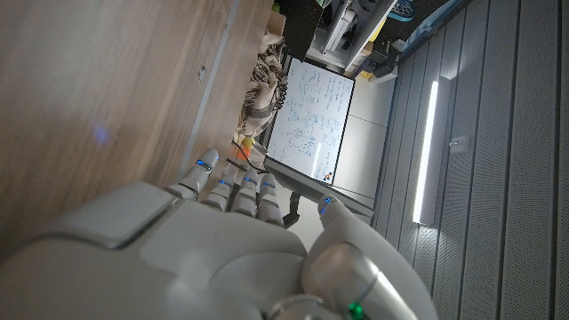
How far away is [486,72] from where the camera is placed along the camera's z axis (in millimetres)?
1479

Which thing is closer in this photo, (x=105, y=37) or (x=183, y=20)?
(x=105, y=37)

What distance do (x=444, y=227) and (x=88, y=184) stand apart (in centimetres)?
199.3

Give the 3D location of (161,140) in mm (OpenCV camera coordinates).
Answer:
(-106, -20, 176)

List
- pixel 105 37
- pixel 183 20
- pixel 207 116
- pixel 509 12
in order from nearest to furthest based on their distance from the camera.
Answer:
1. pixel 105 37
2. pixel 183 20
3. pixel 207 116
4. pixel 509 12

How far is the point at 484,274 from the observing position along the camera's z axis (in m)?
1.191

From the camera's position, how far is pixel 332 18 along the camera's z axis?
2.125 meters

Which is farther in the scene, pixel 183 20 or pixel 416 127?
pixel 416 127

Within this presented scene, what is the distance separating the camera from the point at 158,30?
136 mm

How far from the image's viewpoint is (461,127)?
5.114 ft

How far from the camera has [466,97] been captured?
5.207 ft

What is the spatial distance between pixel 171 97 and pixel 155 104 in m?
0.022

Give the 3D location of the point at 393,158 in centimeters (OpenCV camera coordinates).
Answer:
(128.8, -6.5, 225.1)

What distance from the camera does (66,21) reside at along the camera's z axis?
8.2 centimetres

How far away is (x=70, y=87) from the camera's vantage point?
0.295 feet

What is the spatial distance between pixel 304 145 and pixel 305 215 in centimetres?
77.9

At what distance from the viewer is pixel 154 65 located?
14.1cm

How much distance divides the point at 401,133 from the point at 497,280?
4.787ft

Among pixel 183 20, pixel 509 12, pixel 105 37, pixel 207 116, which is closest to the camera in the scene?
pixel 105 37

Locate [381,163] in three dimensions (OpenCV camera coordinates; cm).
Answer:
(124.7, -1.9, 242.8)

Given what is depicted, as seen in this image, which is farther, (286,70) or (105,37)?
(286,70)

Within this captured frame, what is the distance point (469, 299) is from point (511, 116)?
109.4 cm

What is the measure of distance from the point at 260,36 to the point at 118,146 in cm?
46.5
